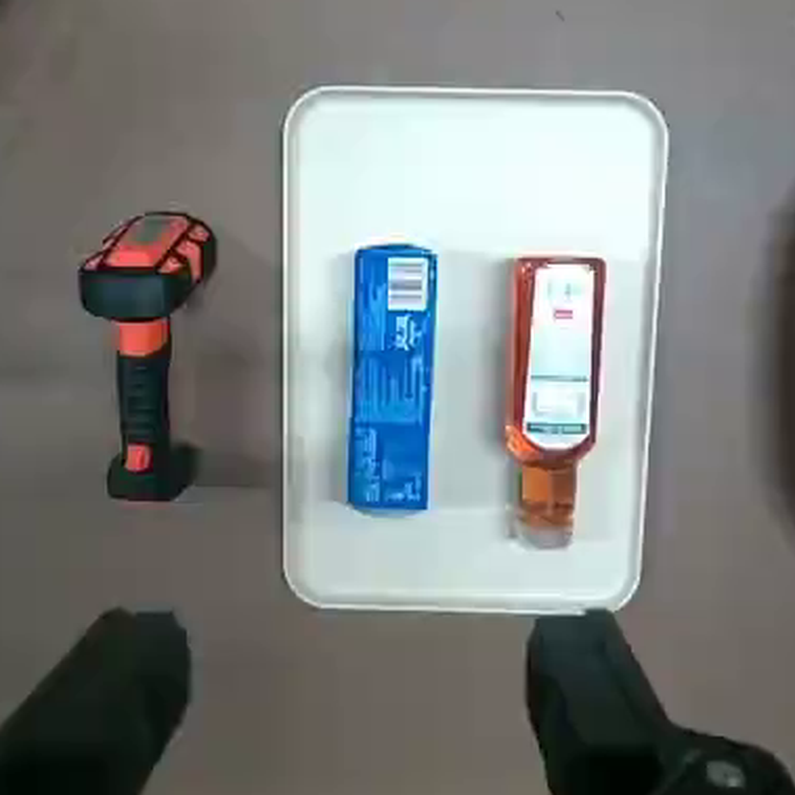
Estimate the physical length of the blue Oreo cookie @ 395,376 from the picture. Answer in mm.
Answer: close to 177 mm
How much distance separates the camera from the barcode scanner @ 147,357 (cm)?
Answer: Depth: 52.3 cm.
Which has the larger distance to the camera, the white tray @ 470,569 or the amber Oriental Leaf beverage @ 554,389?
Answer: The white tray, I'd say.
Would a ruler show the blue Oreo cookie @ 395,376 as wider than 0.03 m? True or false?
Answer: True
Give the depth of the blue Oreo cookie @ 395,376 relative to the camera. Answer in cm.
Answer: Looks like 53.5 cm.
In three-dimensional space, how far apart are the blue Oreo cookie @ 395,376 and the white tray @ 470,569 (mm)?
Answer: 173 mm
